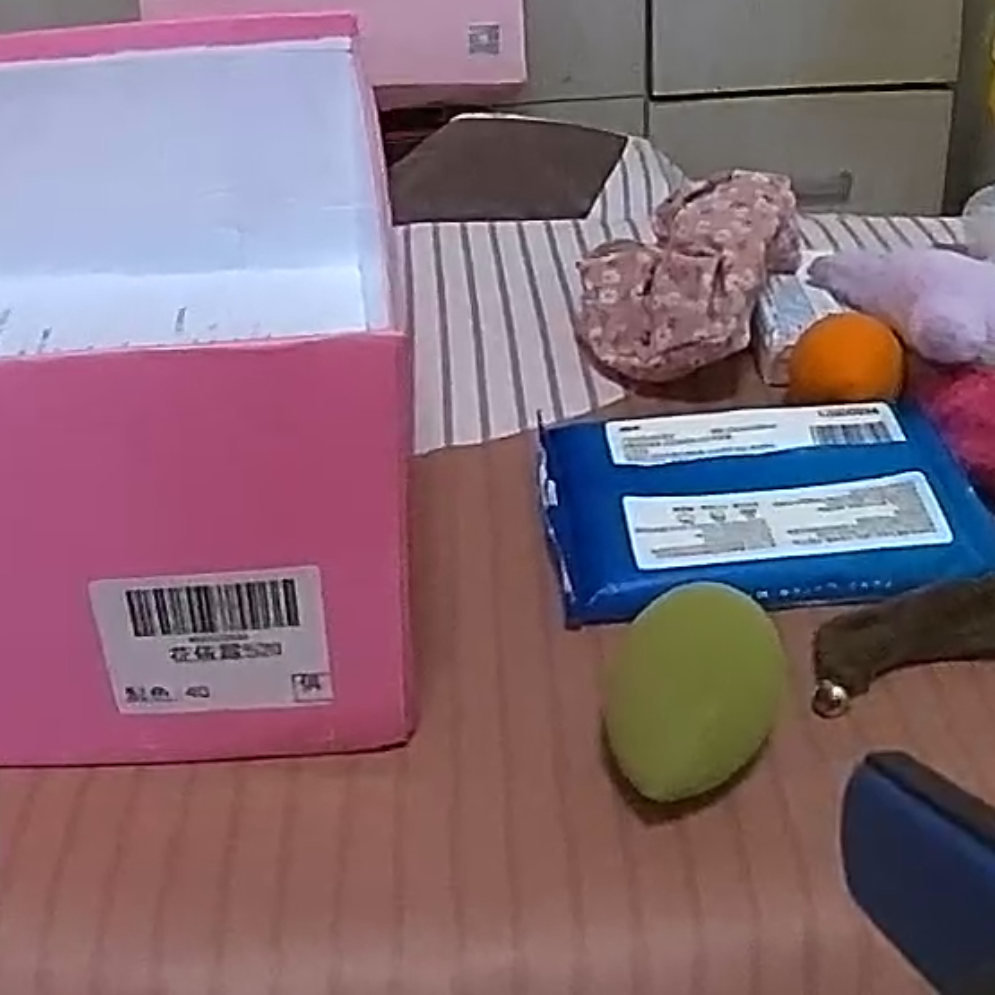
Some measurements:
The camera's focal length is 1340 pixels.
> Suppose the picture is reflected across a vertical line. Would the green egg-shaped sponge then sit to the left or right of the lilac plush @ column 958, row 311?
right
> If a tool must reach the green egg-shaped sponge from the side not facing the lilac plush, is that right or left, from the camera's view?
left
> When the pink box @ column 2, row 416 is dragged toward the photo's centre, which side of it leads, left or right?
right
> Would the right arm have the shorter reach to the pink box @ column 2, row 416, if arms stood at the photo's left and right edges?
no
